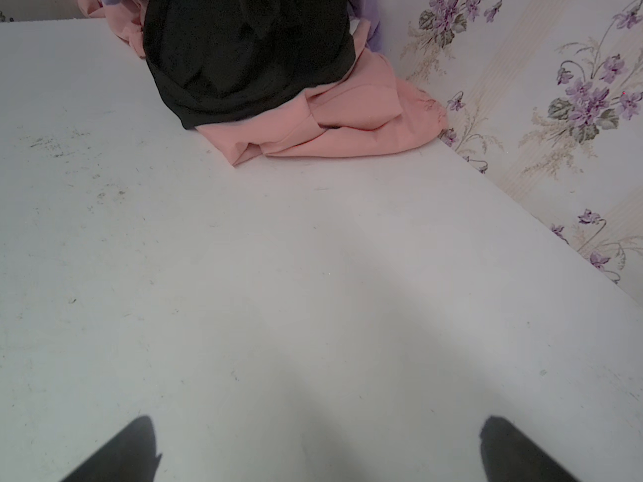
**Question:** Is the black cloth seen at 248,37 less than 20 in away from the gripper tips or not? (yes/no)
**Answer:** yes

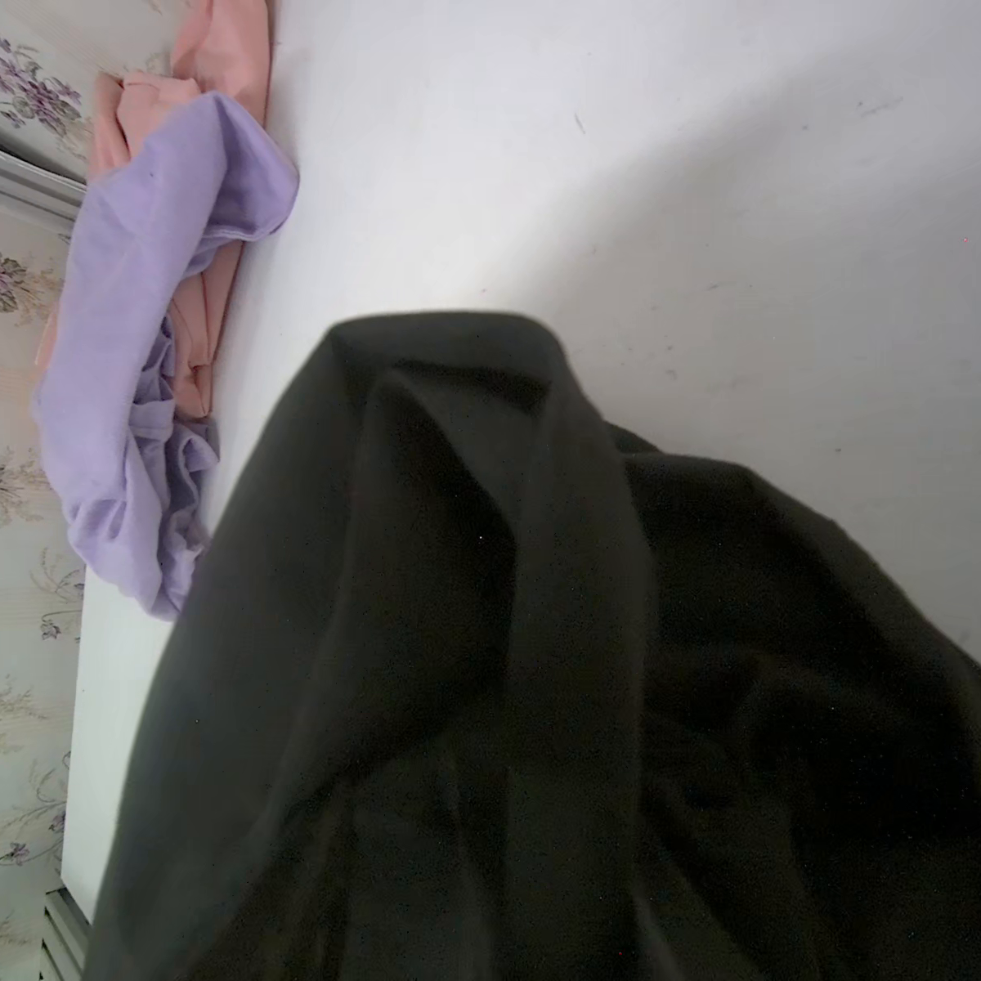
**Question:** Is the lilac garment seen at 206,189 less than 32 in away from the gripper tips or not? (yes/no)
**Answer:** yes

